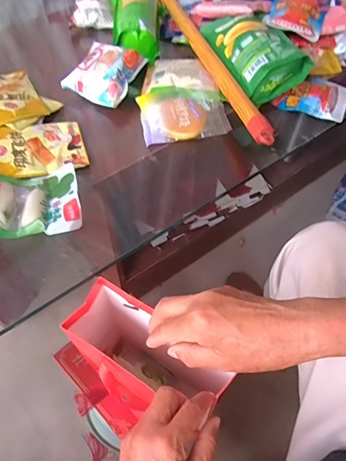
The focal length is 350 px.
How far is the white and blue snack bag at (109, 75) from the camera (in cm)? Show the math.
Endpoints: (120, 46), (86, 100)
Real size ≈ 10.5 cm
Size in pixels = √((120 − 86)² + (100 − 46)²) = 64 px
Distance = focal length × real size / size in pixels = 350 × 10.5 / 64 = 57.4 cm
